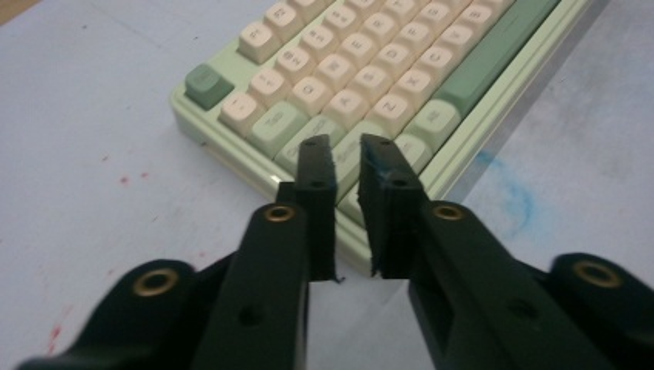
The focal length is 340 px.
Pixel (x=187, y=244) has a depth from the camera of 167 mm.
The nearer to the camera, of pixel (x=569, y=315) and pixel (x=326, y=96), is pixel (x=569, y=315).
The camera's distance to pixel (x=73, y=122) is greater than its distance to pixel (x=324, y=110) by 61 mm.
Seen from the camera, pixel (x=114, y=242) lies at a depth of 173 mm.
Between pixel (x=73, y=122) and pixel (x=326, y=96), the distance is 177 mm.
